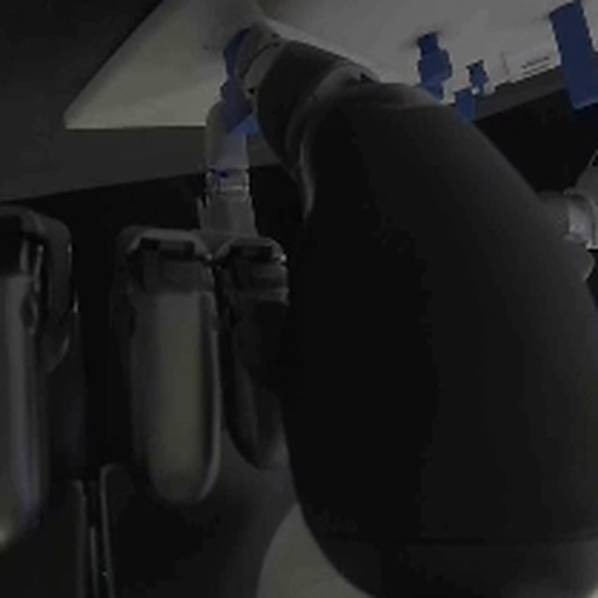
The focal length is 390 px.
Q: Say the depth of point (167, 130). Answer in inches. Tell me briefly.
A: Point (167, 130) lies at roughly 8.4 inches from the camera.
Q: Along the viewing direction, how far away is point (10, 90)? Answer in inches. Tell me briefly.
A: Point (10, 90) is at a depth of 4.2 inches.
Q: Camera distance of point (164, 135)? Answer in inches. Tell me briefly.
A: The range from the camera to point (164, 135) is 8.8 inches.
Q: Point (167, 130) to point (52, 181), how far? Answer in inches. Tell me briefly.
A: The real-world distance between point (167, 130) and point (52, 181) is approximately 4.0 inches.
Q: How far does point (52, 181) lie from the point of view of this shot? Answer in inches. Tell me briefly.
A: Point (52, 181) sits 9.3 inches from the camera.
